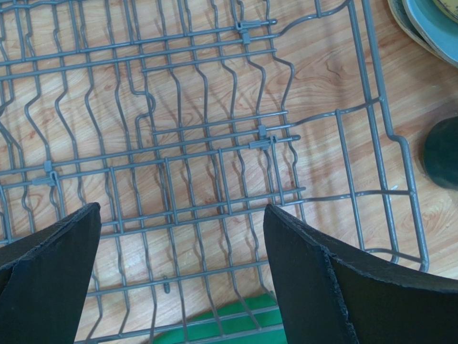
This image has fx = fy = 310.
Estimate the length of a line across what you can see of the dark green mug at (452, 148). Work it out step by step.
True span: about 7.7 cm
Endpoints: (452, 117), (452, 189)
Apparent span = 189 - 117 = 72 px
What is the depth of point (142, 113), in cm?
34.0
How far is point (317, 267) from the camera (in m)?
0.089
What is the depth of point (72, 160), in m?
0.335
